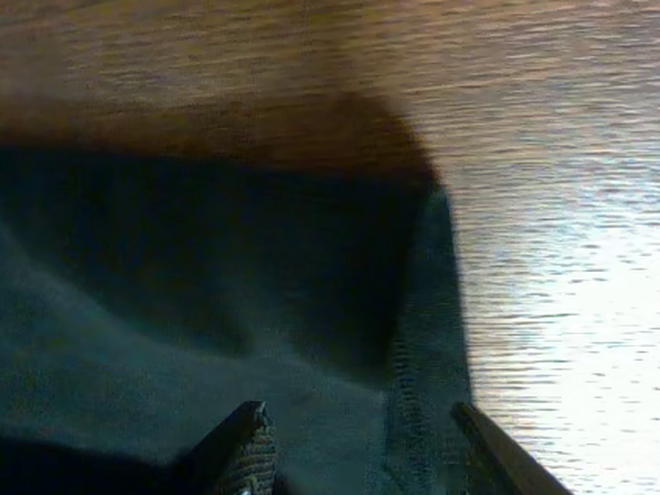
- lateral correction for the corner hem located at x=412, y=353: 1.3 cm to the right
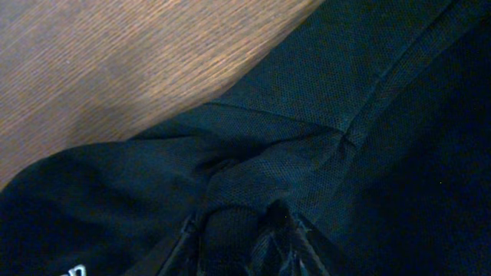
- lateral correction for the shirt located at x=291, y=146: 2.1 cm to the right
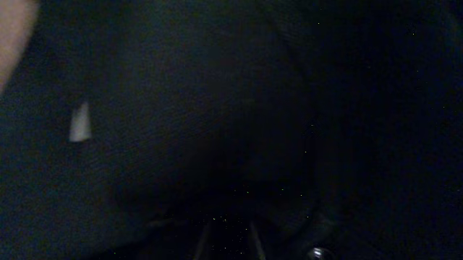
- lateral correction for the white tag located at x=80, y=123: 7.3 cm to the left
